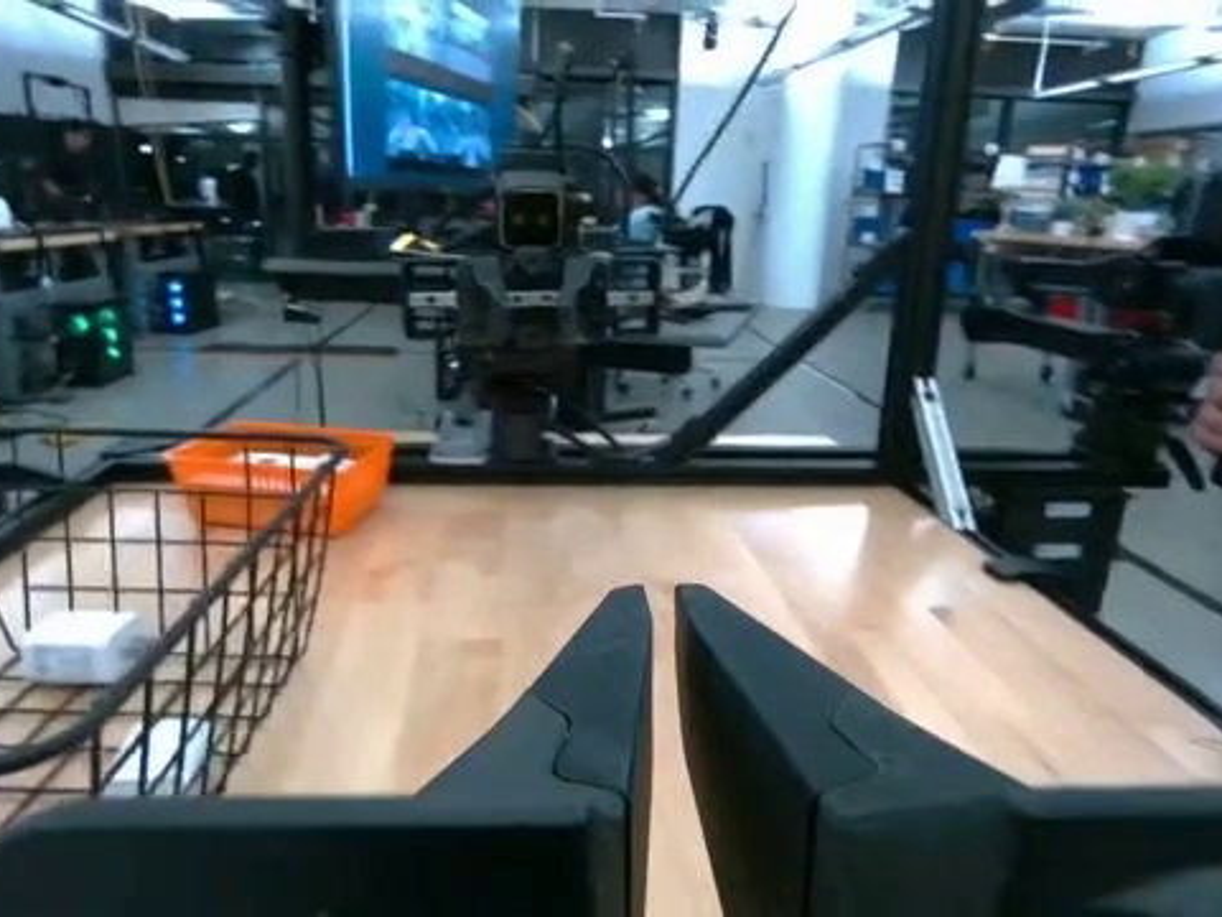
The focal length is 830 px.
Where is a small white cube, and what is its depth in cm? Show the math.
Pixel: (82, 645)
Edge pixels: (85, 612), (85, 683)
Span in pixels = 683 − 612 = 71 px
Real span ≈ 3.7 cm
Depth = focal length × real span ÷ span in pixels = 830 × 3.7 ÷ 71 = 43.3 cm
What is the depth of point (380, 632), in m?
0.482
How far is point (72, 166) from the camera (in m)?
4.374
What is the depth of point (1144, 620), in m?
2.309
